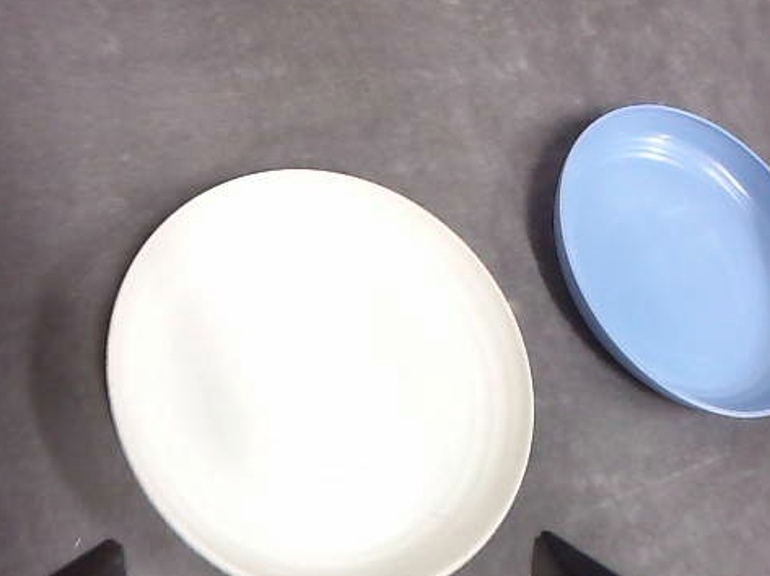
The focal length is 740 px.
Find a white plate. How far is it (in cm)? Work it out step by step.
Position in the image: (321, 386)
Edges: (159, 226), (481, 548)
Apparent size = sqrt((481 - 159)^2 + (548 - 226)^2) = 455 px
True size: about 20.1 cm
Depth = focal length * true size / apparent size = 740 * 20.1 / 455 = 32.7 cm
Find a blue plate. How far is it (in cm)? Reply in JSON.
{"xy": [695, 257], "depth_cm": 46.8}
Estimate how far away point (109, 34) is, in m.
0.374
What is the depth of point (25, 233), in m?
0.329
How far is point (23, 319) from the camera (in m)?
0.318
